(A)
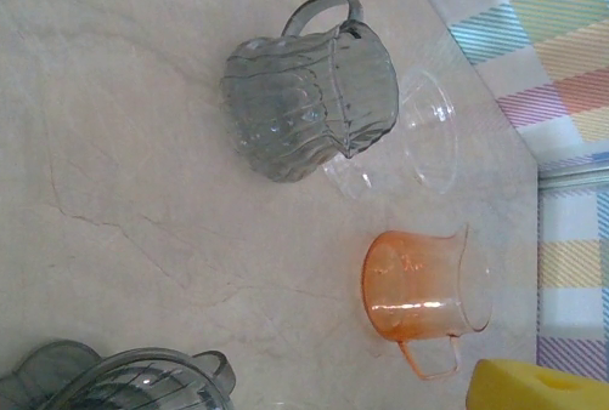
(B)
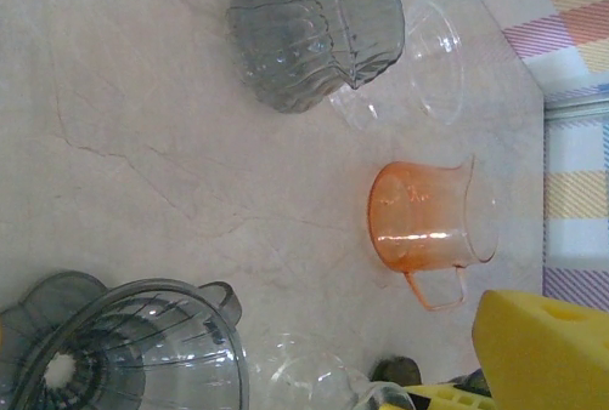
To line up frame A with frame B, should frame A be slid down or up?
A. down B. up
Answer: B. up
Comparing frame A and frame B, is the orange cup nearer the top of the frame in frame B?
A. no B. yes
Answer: B. yes
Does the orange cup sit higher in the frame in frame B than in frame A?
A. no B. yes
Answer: B. yes
